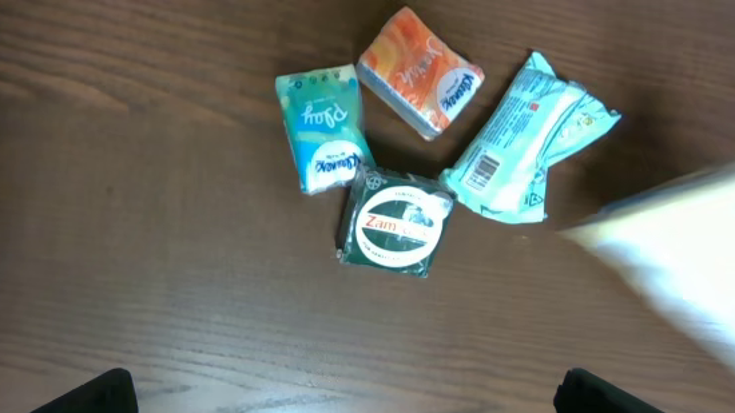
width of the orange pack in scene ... 7.4 centimeters
